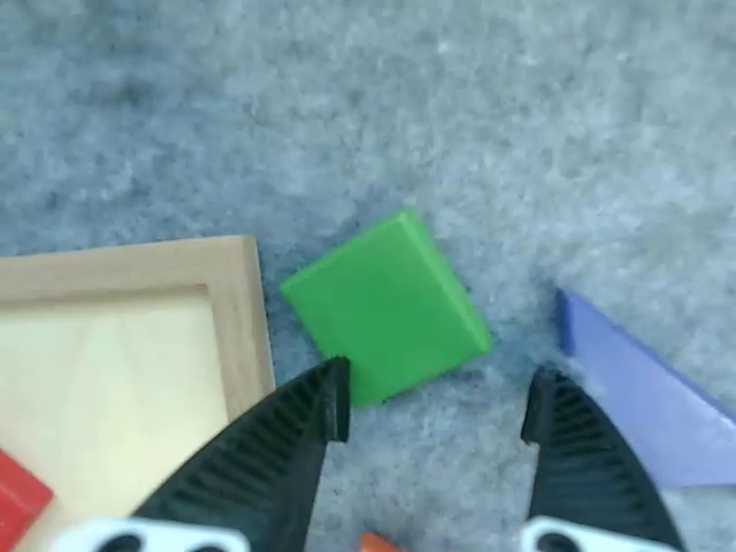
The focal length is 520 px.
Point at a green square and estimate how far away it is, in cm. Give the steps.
Pixel: (385, 301)
Endpoints: (345, 244), (427, 380)
Apparent size = √((427 − 345)² + (380 − 244)²) = 159 px
Actual size ≈ 3.5 cm
Depth = focal length × actual size / apparent size = 520 × 3.5 / 159 = 11.4 cm
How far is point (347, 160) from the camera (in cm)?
12.0
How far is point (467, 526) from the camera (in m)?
0.129
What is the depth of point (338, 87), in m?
0.118
